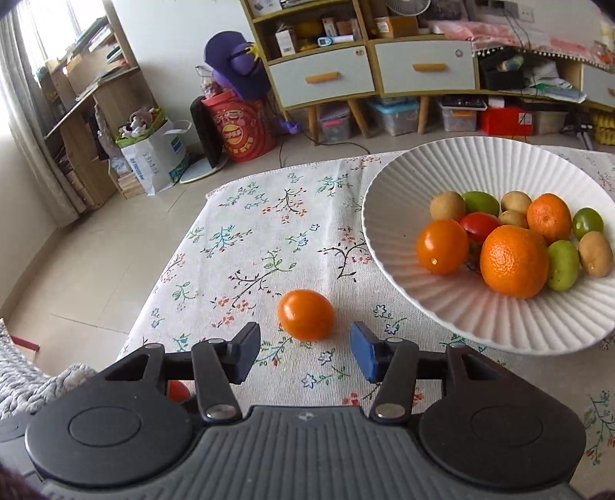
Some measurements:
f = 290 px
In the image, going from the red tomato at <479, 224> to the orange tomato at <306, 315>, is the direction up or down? Down
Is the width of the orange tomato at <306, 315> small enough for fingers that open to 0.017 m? Nope
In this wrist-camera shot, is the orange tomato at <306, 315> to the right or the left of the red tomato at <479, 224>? Left
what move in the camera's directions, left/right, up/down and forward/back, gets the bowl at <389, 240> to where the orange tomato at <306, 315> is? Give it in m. 0.051 m to the left, 0.041 m down, 0.024 m back
